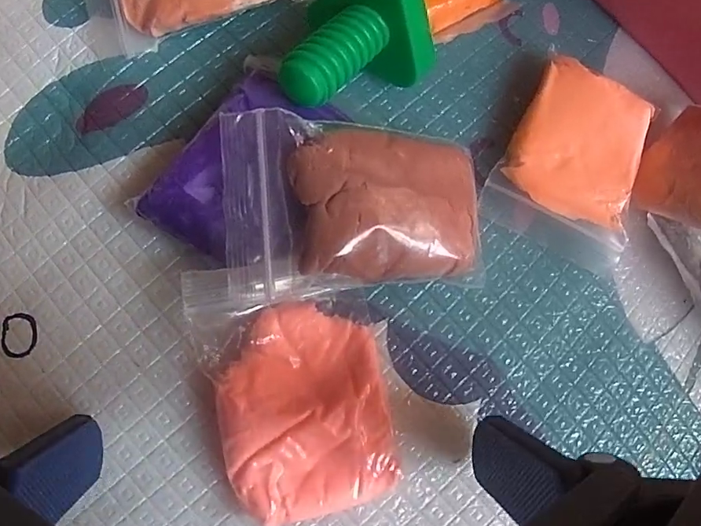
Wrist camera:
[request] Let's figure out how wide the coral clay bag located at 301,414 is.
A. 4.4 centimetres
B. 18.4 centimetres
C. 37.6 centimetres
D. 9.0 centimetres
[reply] A
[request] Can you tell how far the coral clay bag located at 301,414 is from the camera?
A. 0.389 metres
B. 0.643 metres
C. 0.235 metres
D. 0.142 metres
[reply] D
